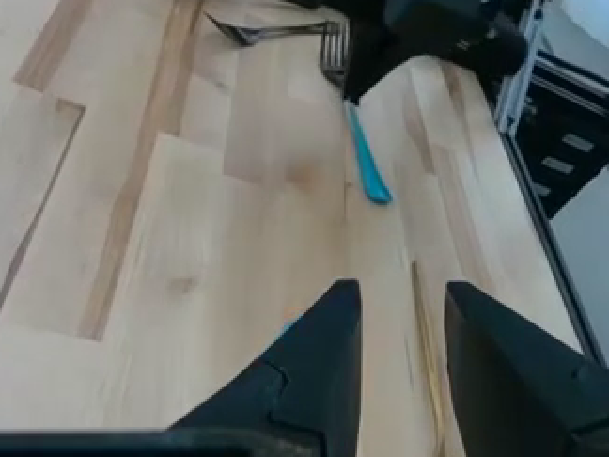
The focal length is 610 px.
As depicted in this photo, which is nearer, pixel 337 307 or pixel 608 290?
pixel 337 307

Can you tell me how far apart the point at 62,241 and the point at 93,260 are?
17 millimetres

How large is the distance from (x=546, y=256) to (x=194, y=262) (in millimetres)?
300

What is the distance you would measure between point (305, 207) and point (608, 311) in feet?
6.613

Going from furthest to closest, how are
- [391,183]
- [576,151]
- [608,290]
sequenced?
[608,290] → [576,151] → [391,183]

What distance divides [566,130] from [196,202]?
540mm

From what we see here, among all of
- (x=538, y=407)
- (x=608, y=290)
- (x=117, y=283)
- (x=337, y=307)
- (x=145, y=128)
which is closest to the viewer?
(x=538, y=407)

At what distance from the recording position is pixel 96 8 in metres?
0.444

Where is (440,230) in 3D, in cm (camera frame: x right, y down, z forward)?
(10.2, 0.1, 44.8)

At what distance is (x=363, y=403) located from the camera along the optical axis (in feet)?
1.047

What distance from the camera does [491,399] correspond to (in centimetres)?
7.7

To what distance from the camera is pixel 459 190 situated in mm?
497

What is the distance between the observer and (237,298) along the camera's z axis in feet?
1.079

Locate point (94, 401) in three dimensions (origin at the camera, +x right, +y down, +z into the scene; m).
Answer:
(-0.086, 0.072, 0.263)

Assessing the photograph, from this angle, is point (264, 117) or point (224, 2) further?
point (224, 2)

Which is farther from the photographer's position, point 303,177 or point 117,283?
point 303,177

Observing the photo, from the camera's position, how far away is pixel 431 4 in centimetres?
33.2

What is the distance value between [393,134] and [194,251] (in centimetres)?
23.7

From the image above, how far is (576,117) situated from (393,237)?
0.425 metres

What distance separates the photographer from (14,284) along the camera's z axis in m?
0.282

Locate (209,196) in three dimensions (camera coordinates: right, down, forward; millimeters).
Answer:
(-56, -20, 370)

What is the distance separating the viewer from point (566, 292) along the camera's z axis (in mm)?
468

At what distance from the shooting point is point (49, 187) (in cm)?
32.5
